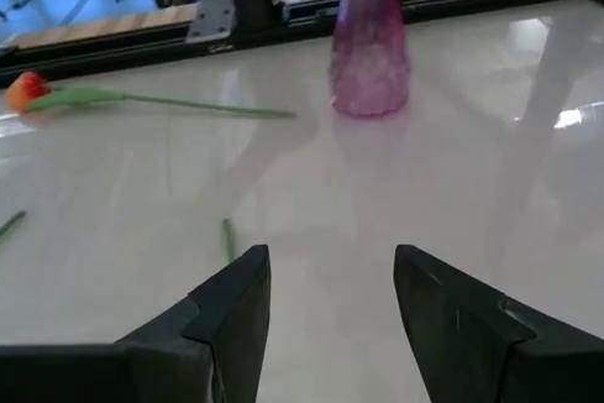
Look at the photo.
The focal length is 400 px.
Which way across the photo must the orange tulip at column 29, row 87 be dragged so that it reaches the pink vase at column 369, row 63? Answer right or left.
right
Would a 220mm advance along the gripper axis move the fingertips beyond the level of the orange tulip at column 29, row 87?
no
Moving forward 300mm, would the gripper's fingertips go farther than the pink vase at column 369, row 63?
yes
